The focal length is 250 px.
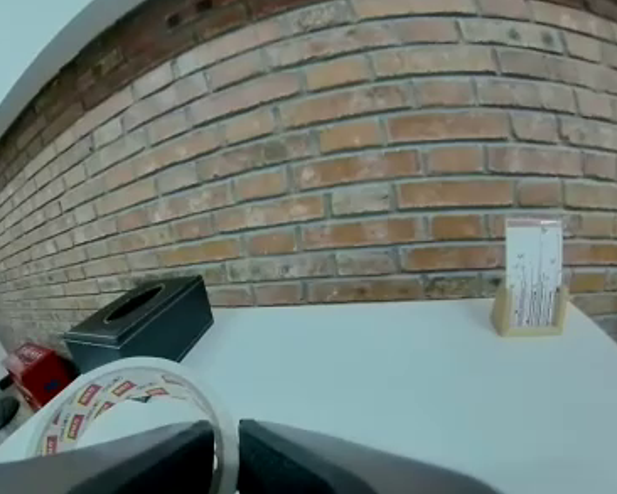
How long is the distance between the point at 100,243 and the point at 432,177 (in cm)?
88.4

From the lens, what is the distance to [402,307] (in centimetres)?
43.6

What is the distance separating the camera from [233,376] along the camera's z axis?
29.4 cm

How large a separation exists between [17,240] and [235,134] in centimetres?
114.2

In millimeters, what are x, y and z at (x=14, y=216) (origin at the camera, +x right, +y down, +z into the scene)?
(-1223, -205, 633)

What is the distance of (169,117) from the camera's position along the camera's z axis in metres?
0.51

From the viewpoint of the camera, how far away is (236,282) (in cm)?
59.5

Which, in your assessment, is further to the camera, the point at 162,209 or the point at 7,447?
the point at 162,209

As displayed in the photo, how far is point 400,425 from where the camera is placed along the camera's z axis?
223mm

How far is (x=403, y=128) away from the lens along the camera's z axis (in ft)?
1.59

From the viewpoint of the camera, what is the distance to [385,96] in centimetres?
47.3

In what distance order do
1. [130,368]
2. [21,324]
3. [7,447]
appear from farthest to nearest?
[21,324] → [7,447] → [130,368]

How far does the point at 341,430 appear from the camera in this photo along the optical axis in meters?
0.22

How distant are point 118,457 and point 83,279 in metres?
0.96

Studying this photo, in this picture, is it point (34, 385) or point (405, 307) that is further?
point (34, 385)

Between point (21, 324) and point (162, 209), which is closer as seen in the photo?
point (162, 209)

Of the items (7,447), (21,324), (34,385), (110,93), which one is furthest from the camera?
(21,324)

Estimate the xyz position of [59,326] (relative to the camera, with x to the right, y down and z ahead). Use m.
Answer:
(-1.135, 0.340, 0.767)

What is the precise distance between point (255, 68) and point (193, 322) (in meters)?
0.51

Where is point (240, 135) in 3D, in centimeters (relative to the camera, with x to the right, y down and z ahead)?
(-13.0, -23.7, 51.1)

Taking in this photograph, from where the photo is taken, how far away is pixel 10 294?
0.78 metres

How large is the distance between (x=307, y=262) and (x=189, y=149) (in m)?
0.37

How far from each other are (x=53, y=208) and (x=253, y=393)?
36.98 inches
